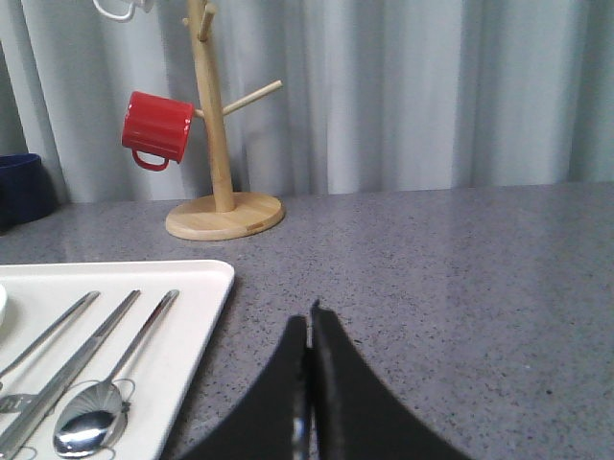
Give the 3D distance separating pixel (87, 135) and pixel (111, 348). Report lengths in inches. Tell me briefly.
Answer: As the crow flies, pixel (87, 135) to pixel (111, 348) is 17 inches.
What's the depth to pixel (549, 248) (inches)? Tell me briefly.
Answer: Seen from the camera, pixel (549, 248) lies at a depth of 19 inches.
quick check: pixel (87, 135) or pixel (403, 420) closer to cam? Tell me briefly.
Answer: Between pixel (87, 135) and pixel (403, 420), the lens is nearest to pixel (403, 420).
What is the direct line distance between pixel (493, 349) and pixel (407, 346) (inches)? Tell me briefly.
Answer: The distance of pixel (493, 349) from pixel (407, 346) is about 2 inches.
farther from camera: pixel (408, 280) than pixel (407, 346)?
Answer: yep
Could you estimate how far pixel (493, 349) is from the camera (inches)? Tell me briefly.
Answer: The camera sees pixel (493, 349) at a depth of 13 inches.
Give me the depth of pixel (111, 348). Report lengths in inches. Tell me briefly.
Answer: From where the picture was taken, pixel (111, 348) is about 14 inches away.
what is distance between pixel (403, 420) and pixel (408, 280)
Report lengths in inches. Tell me briefly.
Answer: From pixel (403, 420) to pixel (408, 280) it is 15 inches.
